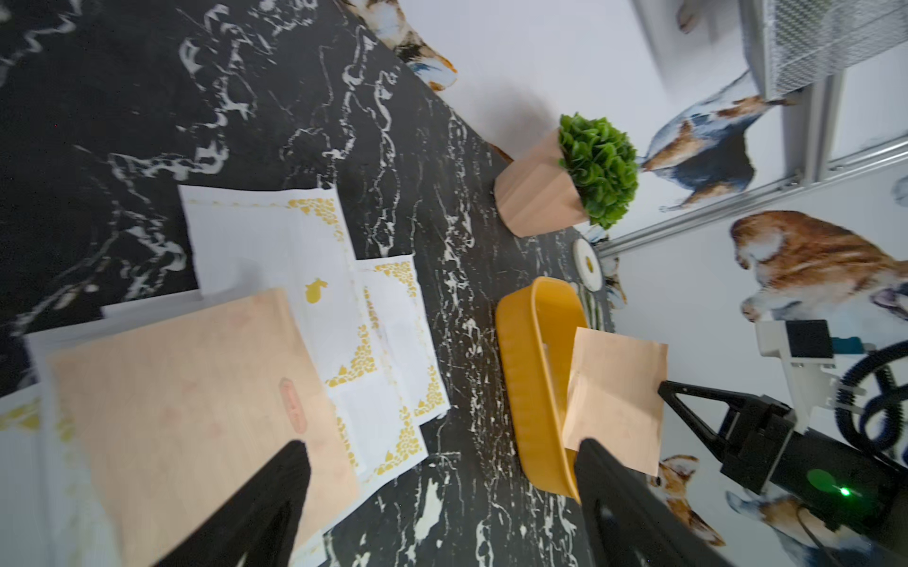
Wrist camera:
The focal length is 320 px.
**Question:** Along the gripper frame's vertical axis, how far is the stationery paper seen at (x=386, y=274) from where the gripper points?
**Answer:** Move 4.4 cm down.

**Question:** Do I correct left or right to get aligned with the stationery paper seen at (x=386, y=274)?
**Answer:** I'd say left.

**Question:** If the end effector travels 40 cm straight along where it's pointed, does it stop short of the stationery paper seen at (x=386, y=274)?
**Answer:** No

